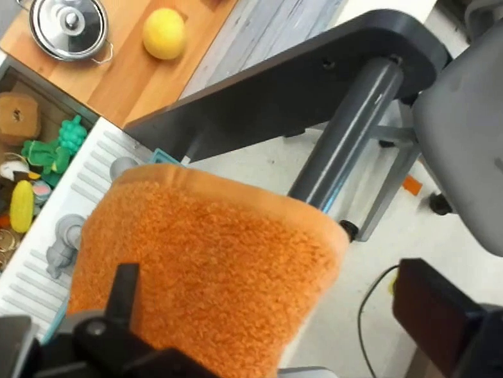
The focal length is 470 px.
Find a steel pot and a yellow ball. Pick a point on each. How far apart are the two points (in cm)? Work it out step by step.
Steel pot: at (68, 21), depth ~ 61.5 cm
Yellow ball: at (165, 31), depth ~ 64.0 cm
Gap in the image plane ~ 12.5 cm
Depth gap = 64.0 - 61.5 = 2.5 cm
Straight-line distance = sqrt(gap in the image plane**2 + depth gap**2) = sqrt(12.5**2 + 2.5**2) = 12.7 cm
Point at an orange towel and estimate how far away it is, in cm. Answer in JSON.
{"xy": [236, 249], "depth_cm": 21.5}
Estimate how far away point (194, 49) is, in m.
0.69
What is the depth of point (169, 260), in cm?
22.8
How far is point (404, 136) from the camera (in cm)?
133.8
